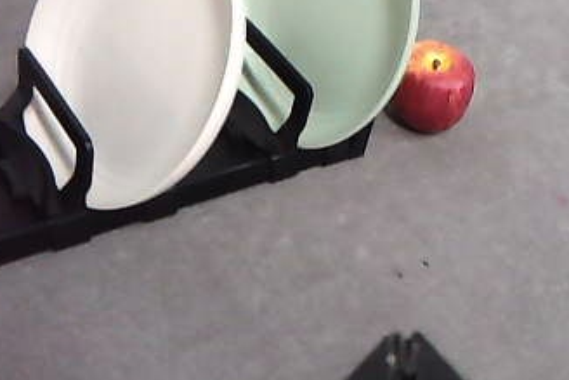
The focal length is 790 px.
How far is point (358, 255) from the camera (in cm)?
56.0
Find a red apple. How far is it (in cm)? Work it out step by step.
Position in the image: (431, 99)
Endpoints: (418, 131), (452, 48)
Size in pixels = √((452 − 418)² + (131 − 48)²) = 90 px
True size ≈ 7.5 cm
Distance = focal length × true size ÷ size in pixels = 790 × 7.5 ÷ 90 = 65.8 cm
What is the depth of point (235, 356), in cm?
47.6
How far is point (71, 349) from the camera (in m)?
0.452
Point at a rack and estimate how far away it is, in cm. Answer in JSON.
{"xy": [14, 216], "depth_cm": 49.9}
